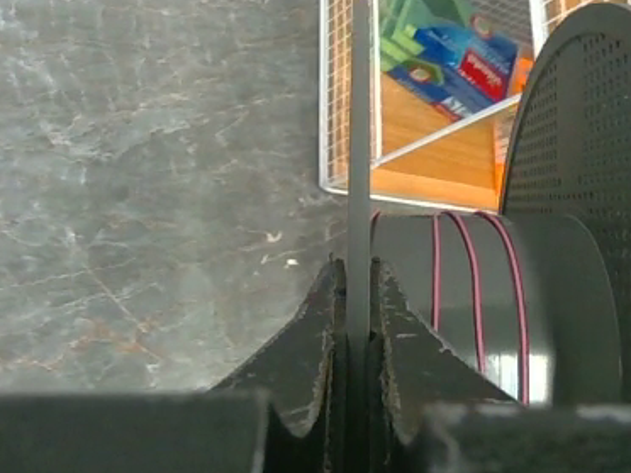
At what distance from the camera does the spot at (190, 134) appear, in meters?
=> 0.500 meters.
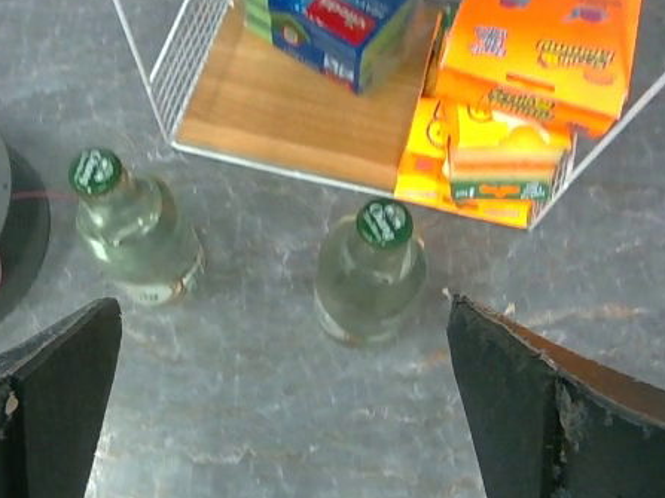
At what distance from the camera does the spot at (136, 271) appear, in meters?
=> 0.339 meters.
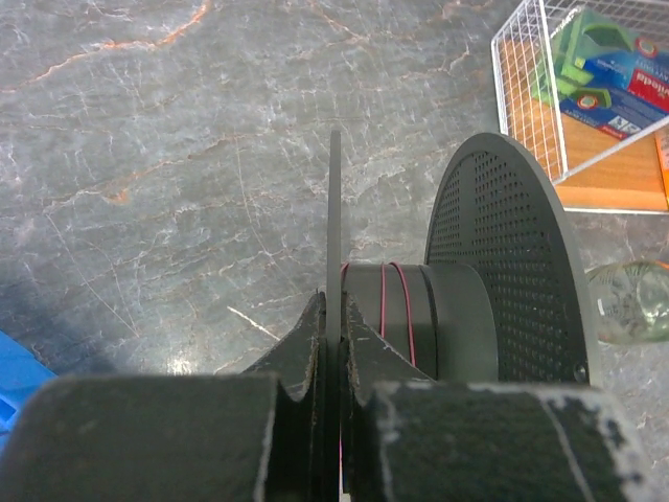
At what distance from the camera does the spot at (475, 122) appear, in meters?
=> 0.437 meters.
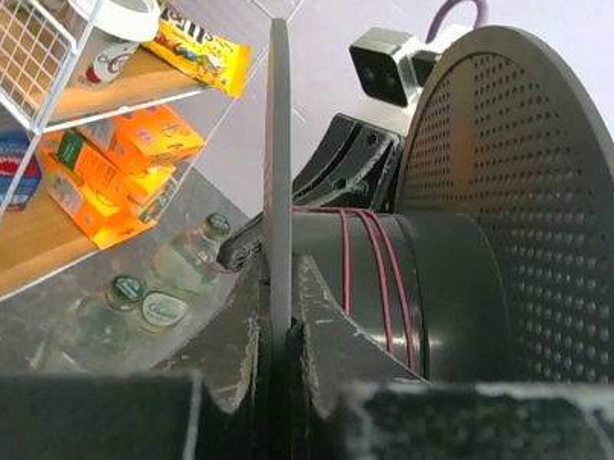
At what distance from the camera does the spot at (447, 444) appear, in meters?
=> 0.032 meters.
